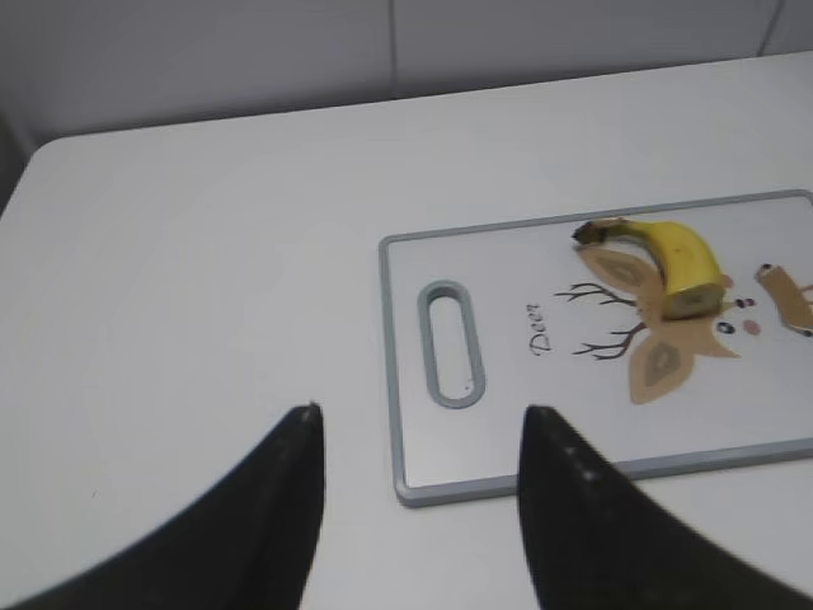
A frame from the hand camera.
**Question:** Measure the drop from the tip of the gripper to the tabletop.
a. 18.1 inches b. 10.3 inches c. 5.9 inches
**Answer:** b

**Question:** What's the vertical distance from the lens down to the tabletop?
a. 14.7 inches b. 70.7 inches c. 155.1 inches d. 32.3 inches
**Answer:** a

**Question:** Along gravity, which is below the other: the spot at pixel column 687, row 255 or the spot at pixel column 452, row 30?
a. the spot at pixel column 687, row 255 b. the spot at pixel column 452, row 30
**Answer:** a

